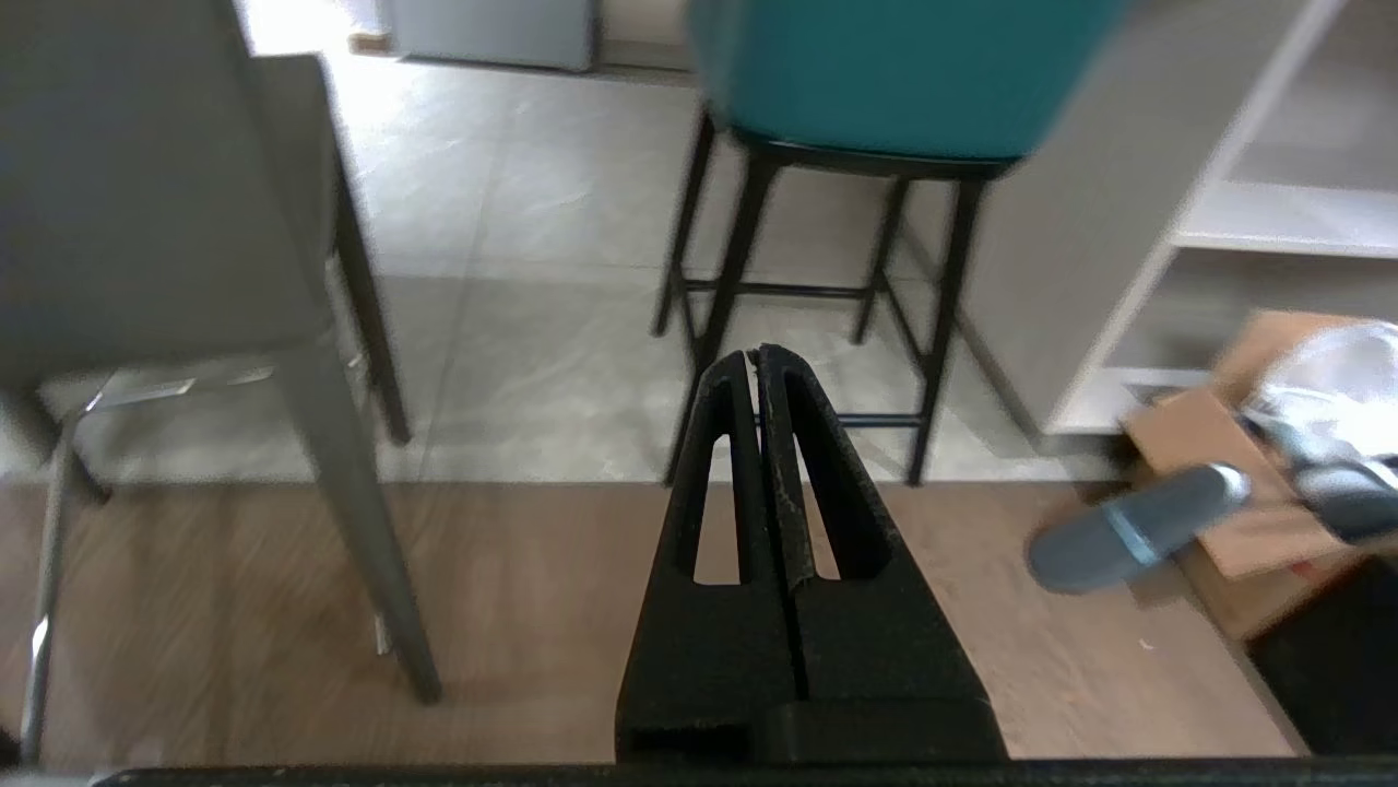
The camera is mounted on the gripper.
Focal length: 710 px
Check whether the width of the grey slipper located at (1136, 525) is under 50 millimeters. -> No.
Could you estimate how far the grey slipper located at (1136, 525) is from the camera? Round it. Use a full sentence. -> The grey slipper located at (1136, 525) has a depth from the camera of 96 centimeters.
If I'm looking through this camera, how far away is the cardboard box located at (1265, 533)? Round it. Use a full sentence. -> The cardboard box located at (1265, 533) is at a depth of 89 centimeters.
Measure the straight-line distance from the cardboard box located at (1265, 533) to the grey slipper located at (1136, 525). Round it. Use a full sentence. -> In the real scene, the cardboard box located at (1265, 533) and the grey slipper located at (1136, 525) are separated by 14 centimeters, point to point.
